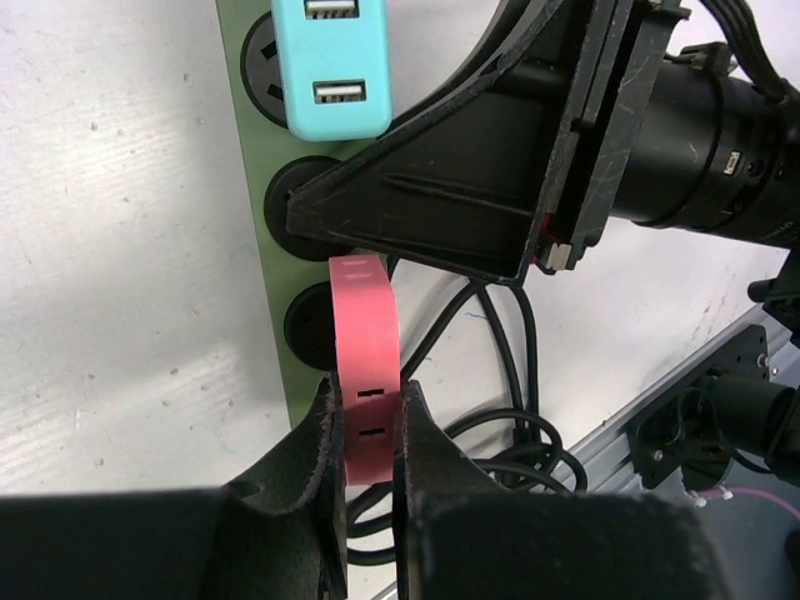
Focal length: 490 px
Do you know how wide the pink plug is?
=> Best guess: 1.6 centimeters.
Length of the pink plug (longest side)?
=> 6.7 centimeters, roughly.
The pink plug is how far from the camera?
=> The pink plug sits about 12.8 centimeters away.
